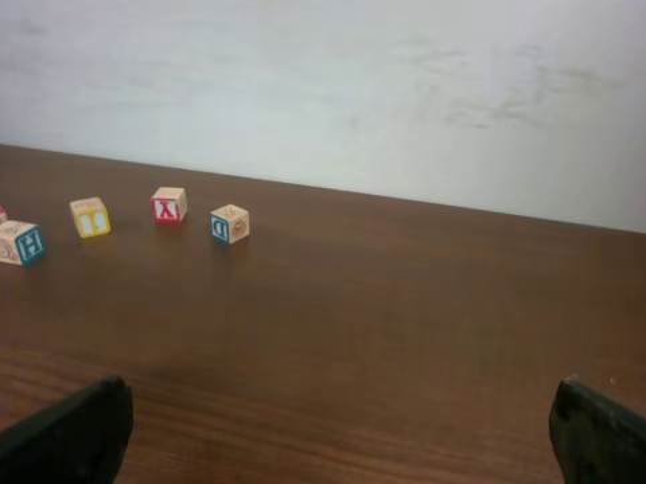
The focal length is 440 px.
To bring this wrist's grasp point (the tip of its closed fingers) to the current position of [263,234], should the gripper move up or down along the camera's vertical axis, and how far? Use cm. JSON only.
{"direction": "up", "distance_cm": 4.3}

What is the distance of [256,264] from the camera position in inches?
17.91

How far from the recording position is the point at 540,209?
0.606 metres

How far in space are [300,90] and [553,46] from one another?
320 mm

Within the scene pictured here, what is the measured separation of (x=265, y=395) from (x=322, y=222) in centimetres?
27.7

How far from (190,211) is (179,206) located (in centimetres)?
3.3

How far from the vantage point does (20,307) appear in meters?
0.373

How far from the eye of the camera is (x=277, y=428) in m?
0.287

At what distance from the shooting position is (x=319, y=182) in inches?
25.62

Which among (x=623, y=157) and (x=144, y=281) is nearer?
(x=144, y=281)

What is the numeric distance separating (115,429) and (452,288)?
0.392m

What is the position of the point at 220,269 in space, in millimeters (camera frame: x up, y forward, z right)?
(-28, 443, -103)

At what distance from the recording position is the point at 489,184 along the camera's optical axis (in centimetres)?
60.5

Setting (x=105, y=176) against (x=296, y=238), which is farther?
(x=105, y=176)

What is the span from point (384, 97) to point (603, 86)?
27.0 centimetres

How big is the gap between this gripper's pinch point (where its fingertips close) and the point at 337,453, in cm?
20.3

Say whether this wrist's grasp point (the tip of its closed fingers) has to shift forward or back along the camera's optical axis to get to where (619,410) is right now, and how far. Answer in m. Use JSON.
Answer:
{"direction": "back", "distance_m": 0.021}

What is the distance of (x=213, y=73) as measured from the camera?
23.71 inches

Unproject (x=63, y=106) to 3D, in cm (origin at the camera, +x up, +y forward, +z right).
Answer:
(20.3, 66.4, -38.8)

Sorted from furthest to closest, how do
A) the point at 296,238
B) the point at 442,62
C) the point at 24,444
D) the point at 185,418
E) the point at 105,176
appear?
the point at 105,176 > the point at 442,62 > the point at 296,238 > the point at 185,418 > the point at 24,444

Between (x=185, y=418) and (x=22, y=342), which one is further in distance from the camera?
(x=22, y=342)

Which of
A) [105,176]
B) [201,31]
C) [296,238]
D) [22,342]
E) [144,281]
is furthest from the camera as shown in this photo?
[105,176]

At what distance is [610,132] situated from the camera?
542 mm

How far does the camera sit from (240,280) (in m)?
0.429

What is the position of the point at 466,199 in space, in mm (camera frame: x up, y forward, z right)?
(61, 621, 207)

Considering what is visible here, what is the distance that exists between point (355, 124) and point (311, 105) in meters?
0.066

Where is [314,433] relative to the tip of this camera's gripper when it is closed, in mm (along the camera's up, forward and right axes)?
(-90, 189, -9)
